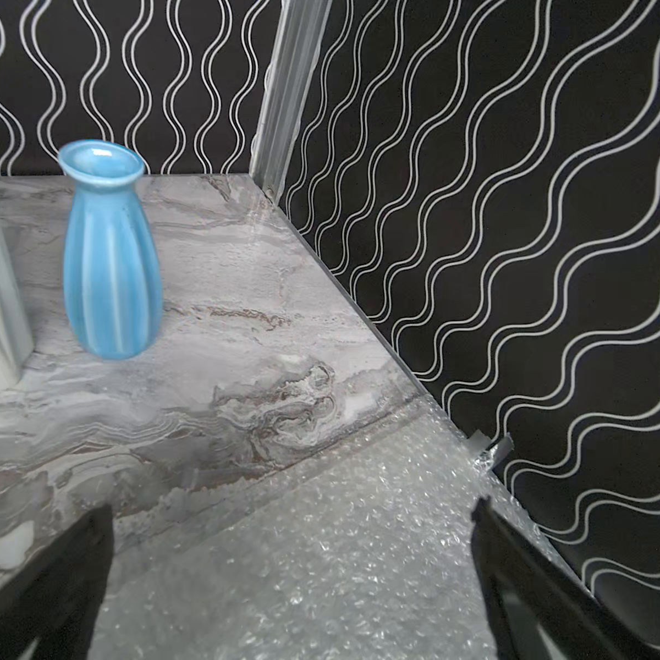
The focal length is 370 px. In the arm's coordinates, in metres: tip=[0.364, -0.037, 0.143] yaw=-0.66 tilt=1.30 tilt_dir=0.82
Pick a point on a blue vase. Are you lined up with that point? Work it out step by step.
Blue vase: at (111, 256)
Spot straight below the gripper: (225, 635)
Error right in the image ≈ -0.096 m
Error up in the image ≈ 0.135 m
Image right, in the arm's axes = (cos(yaw), sin(yaw)) = (cos(-0.66), sin(-0.66)) = (0.790, -0.613)
Image up, in the arm's axes = (-sin(yaw), cos(yaw)) = (0.613, 0.790)
Move = error right * image right + error up * image up = -0.096 * (0.790, -0.613) + 0.135 * (0.613, 0.790) = (0.007, 0.165) m
Target = tip + move = (0.364, -0.037) + (0.007, 0.165) = (0.371, 0.128) m
Distance to move = sqrt(0.007^2 + 0.165^2) = 0.165 m
Lined up (within 0.02 m)? 0.165 >= 0.02, so no
